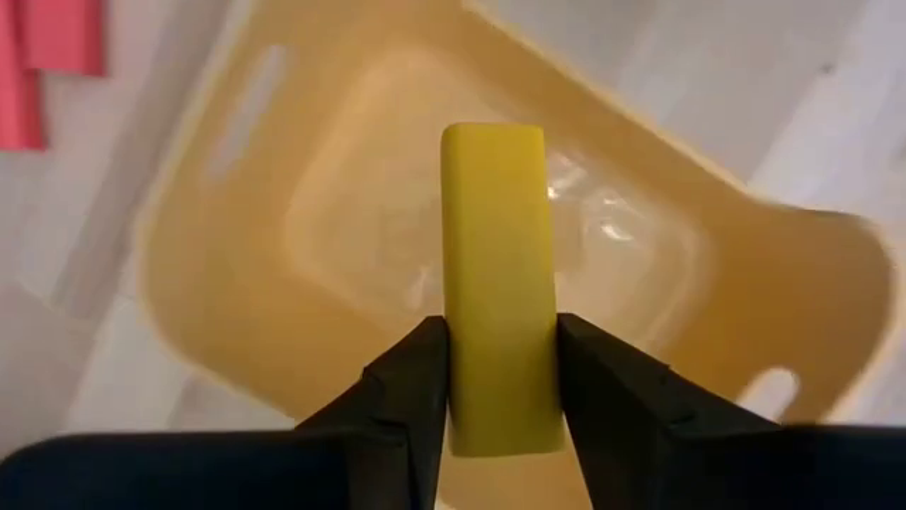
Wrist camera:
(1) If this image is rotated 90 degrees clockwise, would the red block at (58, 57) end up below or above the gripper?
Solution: above
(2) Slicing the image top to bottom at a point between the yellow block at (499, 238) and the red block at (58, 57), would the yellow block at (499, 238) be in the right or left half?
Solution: right
